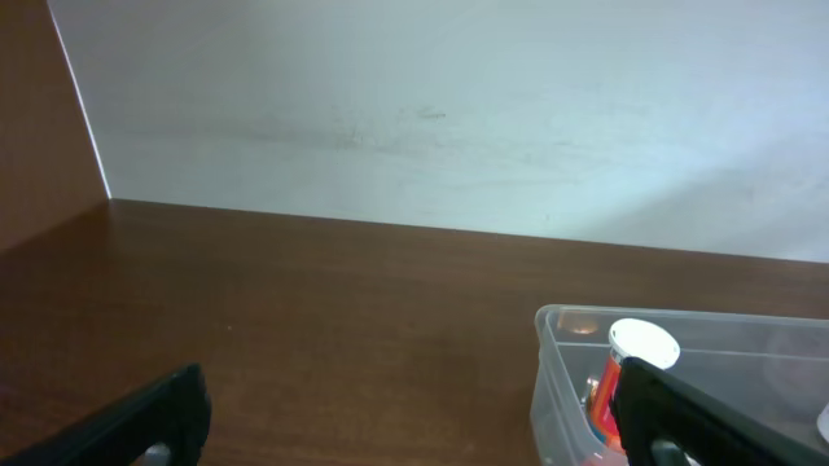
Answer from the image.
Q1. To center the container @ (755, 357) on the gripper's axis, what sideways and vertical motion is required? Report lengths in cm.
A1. To center the container @ (755, 357) on the tool axis, the gripper moves 26.8 centimeters to the right and 16.0 centimeters down.

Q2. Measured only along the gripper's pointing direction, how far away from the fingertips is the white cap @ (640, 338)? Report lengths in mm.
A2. Looking down the gripper's axis, the fingertips are behind the white cap @ (640, 338) by 109 millimeters.

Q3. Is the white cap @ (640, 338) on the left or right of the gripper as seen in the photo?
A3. From the hand's current position, the white cap @ (640, 338) is to the right.

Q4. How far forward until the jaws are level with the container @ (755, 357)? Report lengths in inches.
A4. The axial distance from the jaws to the container @ (755, 357) is 7.2 inches.

